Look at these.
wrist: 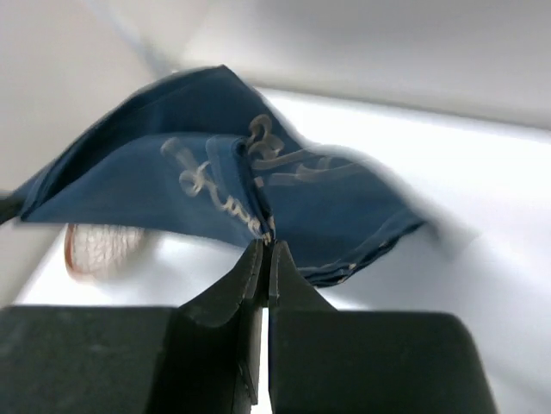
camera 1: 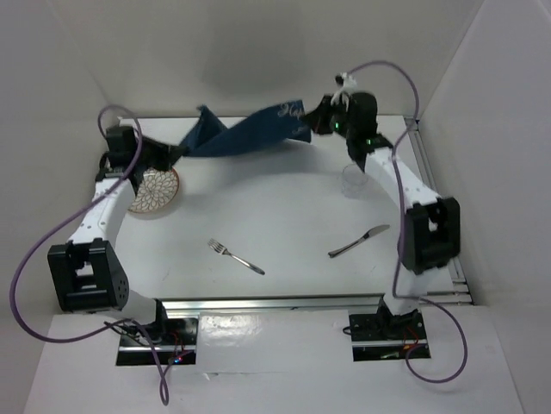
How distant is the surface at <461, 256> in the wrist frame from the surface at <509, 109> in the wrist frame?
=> 18.5 cm
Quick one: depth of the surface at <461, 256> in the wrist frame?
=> 35.2 cm
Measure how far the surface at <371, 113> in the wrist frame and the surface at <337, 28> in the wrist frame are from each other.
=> 12.8 cm
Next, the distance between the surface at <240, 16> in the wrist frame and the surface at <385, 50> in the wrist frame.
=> 21.1 cm
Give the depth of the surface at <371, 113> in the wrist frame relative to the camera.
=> 47.7 cm
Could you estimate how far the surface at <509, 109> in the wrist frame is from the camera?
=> 38.9 cm
